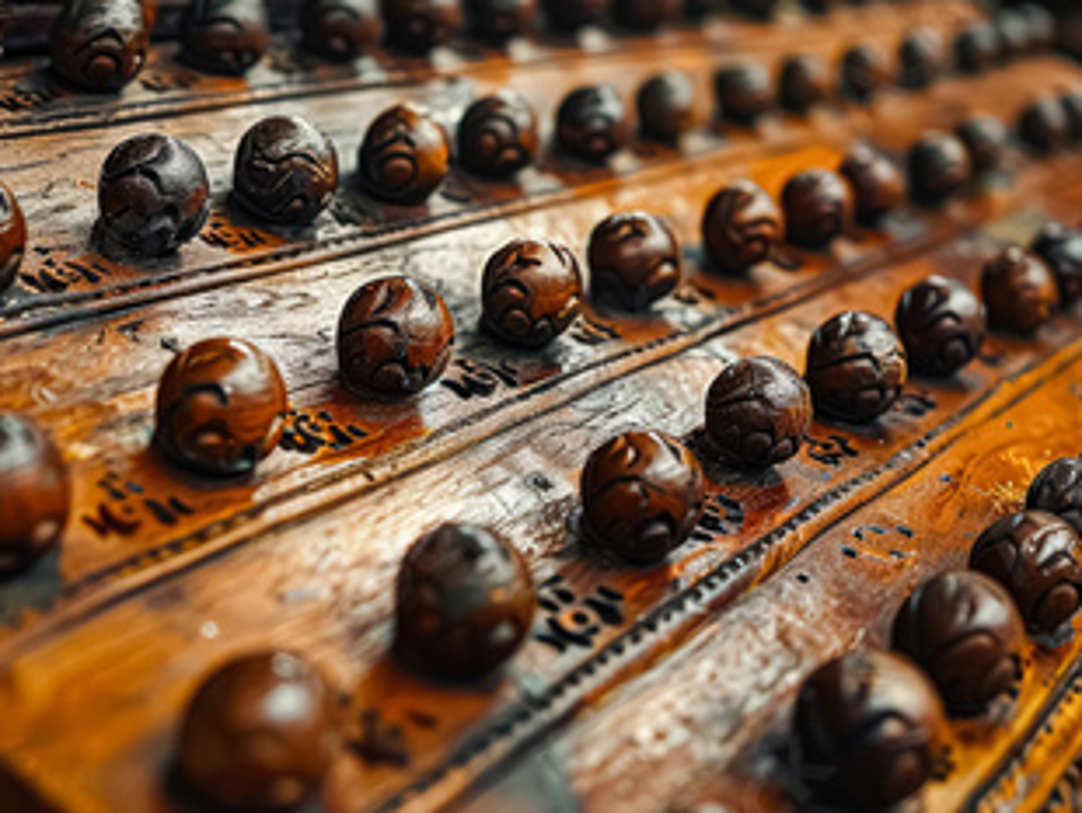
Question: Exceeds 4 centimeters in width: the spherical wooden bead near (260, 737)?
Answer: no

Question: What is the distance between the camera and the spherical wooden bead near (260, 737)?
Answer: 27.7 centimeters

